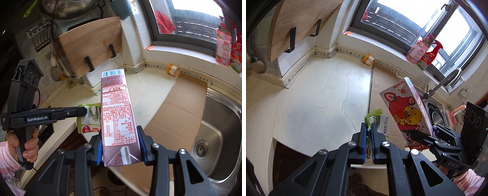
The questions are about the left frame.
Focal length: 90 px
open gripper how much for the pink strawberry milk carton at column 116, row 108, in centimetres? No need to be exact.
4 centimetres.
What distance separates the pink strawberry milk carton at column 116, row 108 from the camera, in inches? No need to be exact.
4 inches.
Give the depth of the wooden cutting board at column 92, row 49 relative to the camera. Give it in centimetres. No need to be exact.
35 centimetres.
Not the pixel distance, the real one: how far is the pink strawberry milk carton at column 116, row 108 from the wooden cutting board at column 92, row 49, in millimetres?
360 millimetres.
